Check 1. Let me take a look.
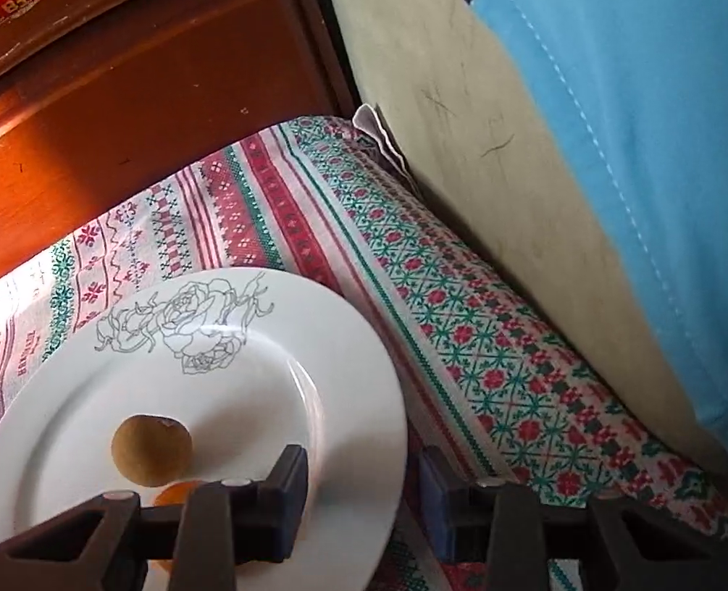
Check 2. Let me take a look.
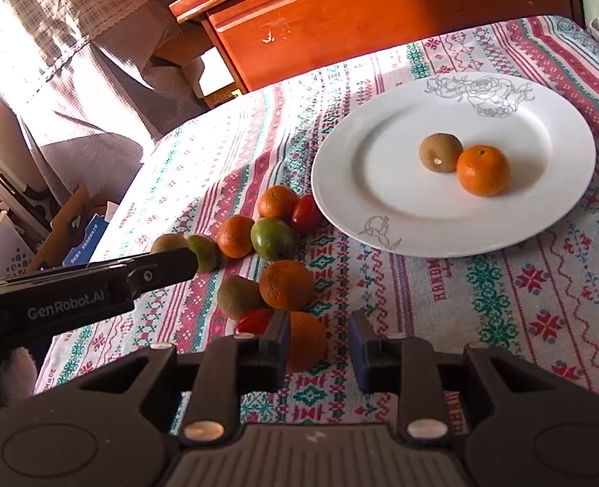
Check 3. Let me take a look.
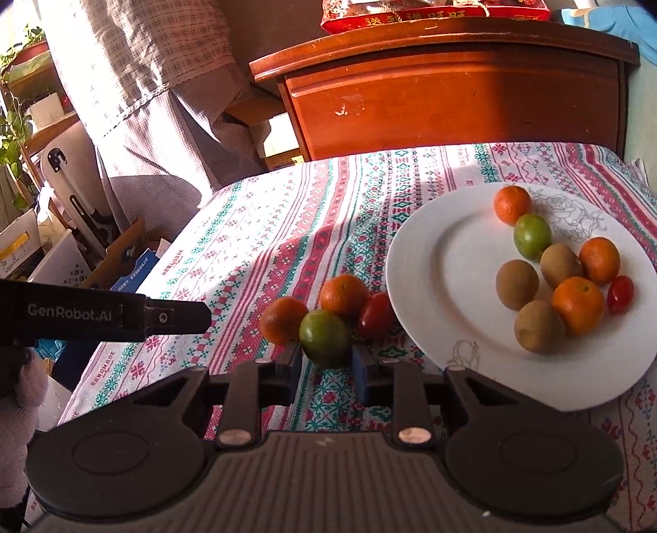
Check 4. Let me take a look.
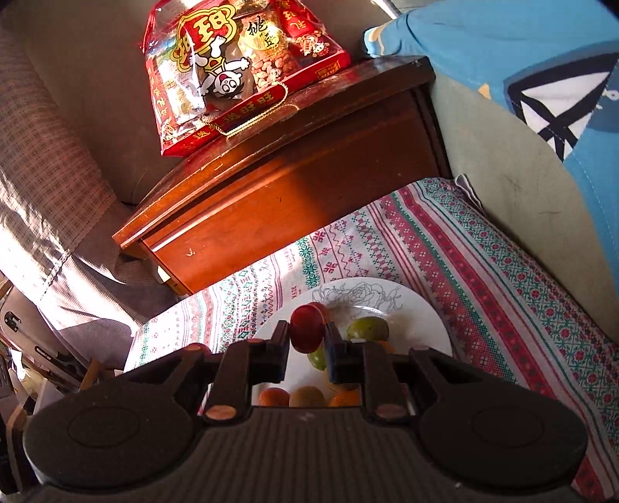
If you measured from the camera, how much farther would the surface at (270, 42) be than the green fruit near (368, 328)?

15.6cm.

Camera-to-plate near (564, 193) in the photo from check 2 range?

17.6cm.

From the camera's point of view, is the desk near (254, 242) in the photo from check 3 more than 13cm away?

Yep.

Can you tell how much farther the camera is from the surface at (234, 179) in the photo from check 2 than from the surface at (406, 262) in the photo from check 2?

14.2cm.

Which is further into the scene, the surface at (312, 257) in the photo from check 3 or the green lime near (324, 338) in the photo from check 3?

The surface at (312, 257) in the photo from check 3.

